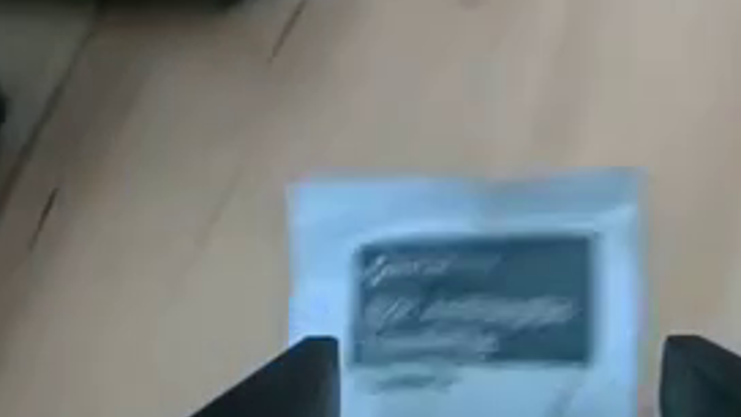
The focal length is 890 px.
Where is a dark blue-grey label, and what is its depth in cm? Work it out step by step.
Pixel: (469, 301)
Endpoints: (358, 299), (592, 299)
Size in the image = 592 - 358 = 234 px
Actual size: about 3.6 cm
Depth = focal length * actual size / size in the image = 890 * 3.6 / 234 = 13.7 cm
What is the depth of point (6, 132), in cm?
17.4
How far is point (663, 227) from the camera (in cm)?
13.2
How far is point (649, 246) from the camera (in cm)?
13.1
